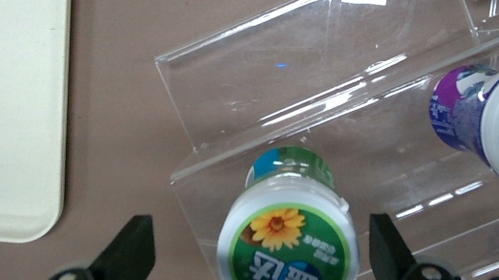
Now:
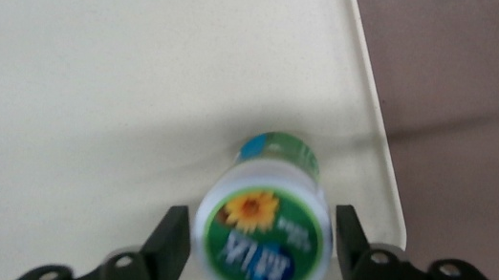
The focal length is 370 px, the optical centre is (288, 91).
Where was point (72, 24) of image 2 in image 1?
out of view
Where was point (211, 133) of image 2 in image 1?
out of view
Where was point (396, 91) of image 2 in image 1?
[89, 113]
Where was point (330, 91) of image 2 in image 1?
[44, 100]
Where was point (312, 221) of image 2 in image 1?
moved
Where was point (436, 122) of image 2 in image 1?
[110, 143]
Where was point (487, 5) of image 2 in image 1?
[162, 74]
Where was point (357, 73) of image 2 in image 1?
[65, 93]
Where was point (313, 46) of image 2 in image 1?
[41, 67]
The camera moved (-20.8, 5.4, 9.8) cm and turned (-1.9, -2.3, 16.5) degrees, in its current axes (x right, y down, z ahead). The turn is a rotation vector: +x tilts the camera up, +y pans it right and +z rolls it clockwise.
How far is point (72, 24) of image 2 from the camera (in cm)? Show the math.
Same point in image 1: out of view, so can't triangulate
Depth by eye ≈ 22.3 cm
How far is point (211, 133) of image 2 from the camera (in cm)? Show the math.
Same point in image 1: out of view, so can't triangulate
Depth by eye ≈ 22.4 cm
